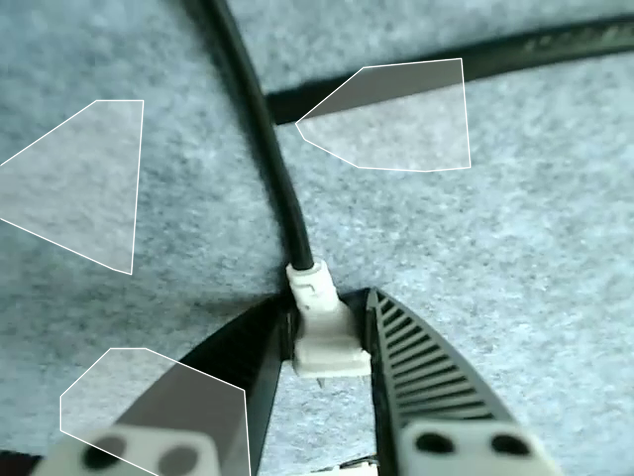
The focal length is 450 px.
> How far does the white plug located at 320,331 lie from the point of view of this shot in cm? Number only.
13.2
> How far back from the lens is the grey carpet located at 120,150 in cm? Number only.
9.3
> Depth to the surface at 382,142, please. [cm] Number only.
9.6
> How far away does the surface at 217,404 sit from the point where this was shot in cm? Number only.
8.8
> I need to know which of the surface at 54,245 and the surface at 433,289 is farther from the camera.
surface at 433,289
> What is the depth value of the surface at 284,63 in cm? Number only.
8.2
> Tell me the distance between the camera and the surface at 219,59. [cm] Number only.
8.0
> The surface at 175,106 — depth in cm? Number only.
8.6
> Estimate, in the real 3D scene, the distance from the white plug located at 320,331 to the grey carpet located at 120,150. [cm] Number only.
7.4
